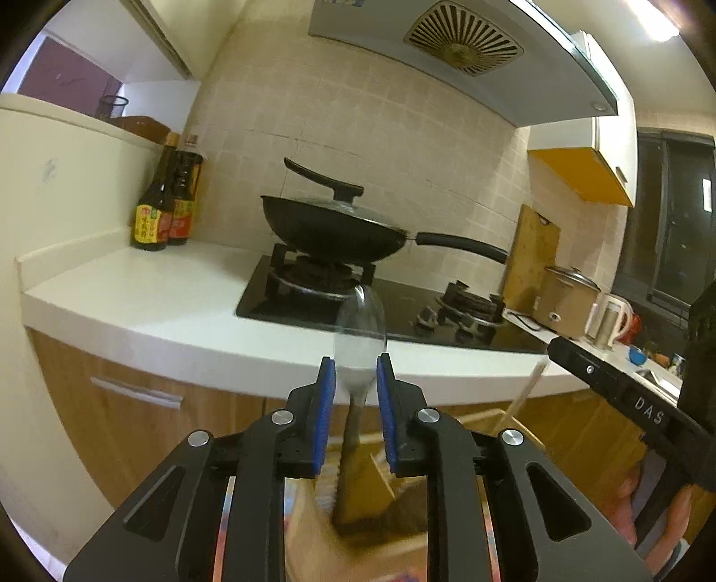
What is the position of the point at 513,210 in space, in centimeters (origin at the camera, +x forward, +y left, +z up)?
(97.2, -64.8, 35.9)

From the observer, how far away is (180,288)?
0.358 m

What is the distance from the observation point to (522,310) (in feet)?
3.522

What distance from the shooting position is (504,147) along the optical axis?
87.3cm

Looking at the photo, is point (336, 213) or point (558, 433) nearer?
point (336, 213)

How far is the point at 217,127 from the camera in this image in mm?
634

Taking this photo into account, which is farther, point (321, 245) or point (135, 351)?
point (321, 245)

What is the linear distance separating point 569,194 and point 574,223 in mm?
164

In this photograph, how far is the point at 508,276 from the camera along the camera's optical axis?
3.382 ft

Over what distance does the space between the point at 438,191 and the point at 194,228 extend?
0.809 metres

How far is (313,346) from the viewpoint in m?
0.321

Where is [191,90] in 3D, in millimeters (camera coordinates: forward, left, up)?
(542, 505, 628)

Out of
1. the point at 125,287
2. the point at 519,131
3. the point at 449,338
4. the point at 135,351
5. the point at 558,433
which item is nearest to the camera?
the point at 135,351

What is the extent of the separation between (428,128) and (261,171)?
1.864ft

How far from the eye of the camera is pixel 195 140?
542 mm

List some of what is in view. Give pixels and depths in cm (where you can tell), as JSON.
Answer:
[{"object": "metal spoon", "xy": [360, 334]}, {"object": "lidded wok", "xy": [336, 228], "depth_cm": 44.1}, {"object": "kettle", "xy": [611, 318]}, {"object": "wooden utensil holder", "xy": [372, 488]}]

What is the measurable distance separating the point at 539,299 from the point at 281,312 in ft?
3.223

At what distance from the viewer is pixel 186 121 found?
1.948 feet
